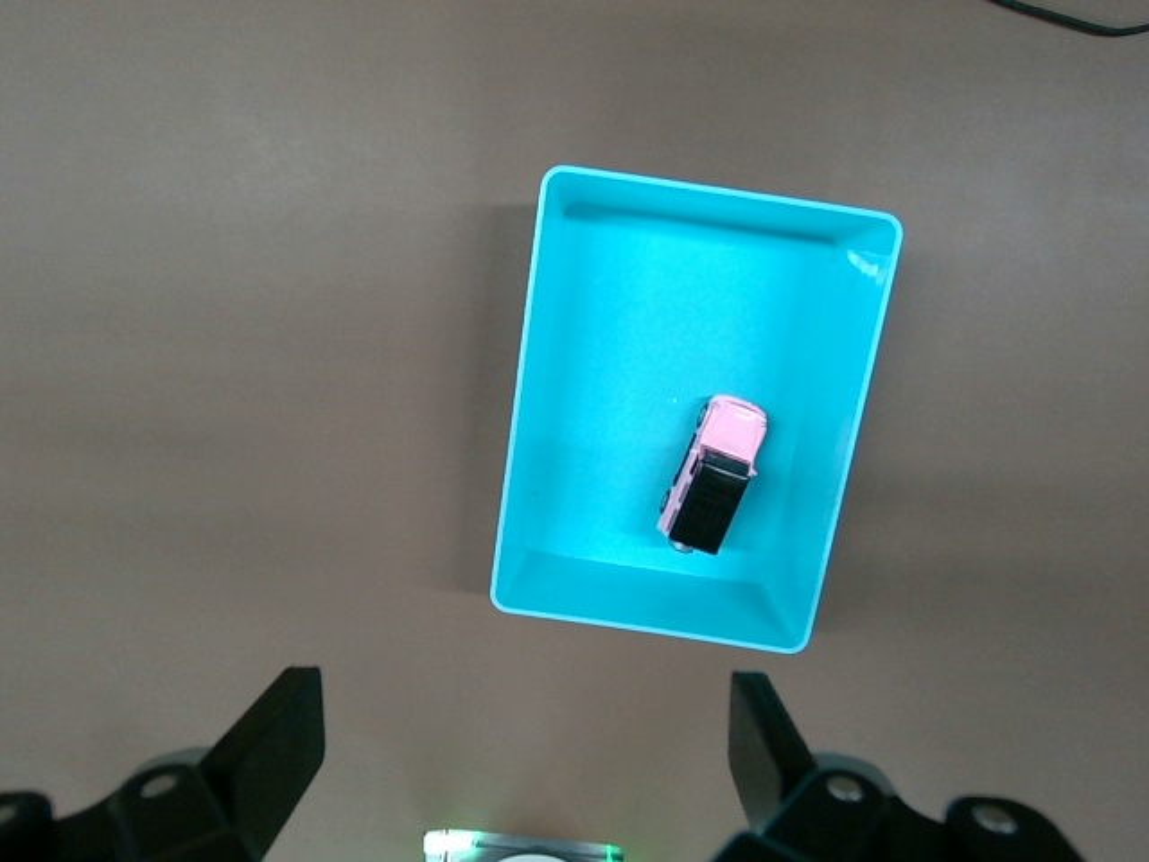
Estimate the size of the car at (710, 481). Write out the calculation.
Actual size ≈ 12.9 cm
Edge pixels: (682, 550), (745, 401)
Size in the image = √((745 − 682)² + (550 − 401)²) = 162 px
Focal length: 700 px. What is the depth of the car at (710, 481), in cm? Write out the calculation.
Depth = focal length × actual size ÷ size in the image = 700 × 12.9 ÷ 162 = 55.7 cm
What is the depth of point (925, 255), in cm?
55.3
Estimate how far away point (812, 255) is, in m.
0.56
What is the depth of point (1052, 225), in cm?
54.4
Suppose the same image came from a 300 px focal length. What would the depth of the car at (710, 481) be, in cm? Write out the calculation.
Depth = focal length × actual size ÷ size in the image = 300 × 12.9 ÷ 162 = 23.9 cm
